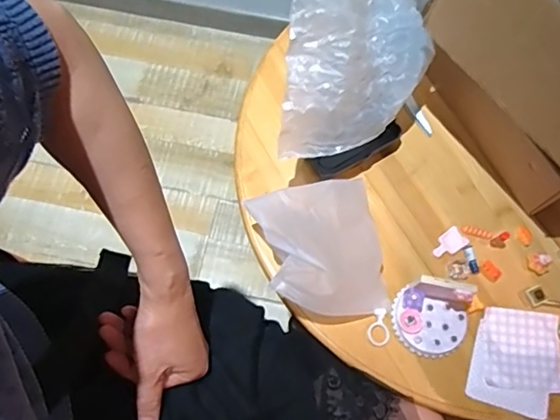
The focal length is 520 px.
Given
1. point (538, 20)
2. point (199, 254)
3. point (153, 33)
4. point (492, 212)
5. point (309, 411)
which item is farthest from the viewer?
point (153, 33)

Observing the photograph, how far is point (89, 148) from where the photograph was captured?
1.193 ft

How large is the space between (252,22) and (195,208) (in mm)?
463

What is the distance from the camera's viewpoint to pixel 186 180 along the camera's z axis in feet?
3.734

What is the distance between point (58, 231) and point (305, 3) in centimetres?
82.8

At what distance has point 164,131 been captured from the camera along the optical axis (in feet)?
3.864

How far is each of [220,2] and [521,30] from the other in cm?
85.3

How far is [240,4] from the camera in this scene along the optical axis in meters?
1.168

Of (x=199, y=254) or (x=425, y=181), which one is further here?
(x=199, y=254)

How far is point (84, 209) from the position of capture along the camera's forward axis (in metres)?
1.120

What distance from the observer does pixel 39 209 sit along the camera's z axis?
110.7 cm

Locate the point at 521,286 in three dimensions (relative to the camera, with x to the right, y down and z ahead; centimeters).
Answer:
(25.6, 8.1, 55.7)

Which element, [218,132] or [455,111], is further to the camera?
[218,132]

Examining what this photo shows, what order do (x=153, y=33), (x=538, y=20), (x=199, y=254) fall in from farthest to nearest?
(x=153, y=33) > (x=199, y=254) > (x=538, y=20)

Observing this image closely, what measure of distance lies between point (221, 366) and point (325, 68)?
298 millimetres

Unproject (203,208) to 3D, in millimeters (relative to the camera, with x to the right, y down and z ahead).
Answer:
(-163, -2, 1113)

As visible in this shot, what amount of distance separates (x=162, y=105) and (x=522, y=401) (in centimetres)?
95.4

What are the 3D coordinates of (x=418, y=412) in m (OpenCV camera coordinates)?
(0.137, 0.201, 0.519)

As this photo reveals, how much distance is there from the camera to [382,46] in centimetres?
53.2

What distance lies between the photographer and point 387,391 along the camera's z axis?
1.720 ft

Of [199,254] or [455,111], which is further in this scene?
[199,254]

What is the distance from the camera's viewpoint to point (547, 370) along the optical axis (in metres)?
0.524

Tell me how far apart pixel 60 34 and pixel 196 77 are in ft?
2.991
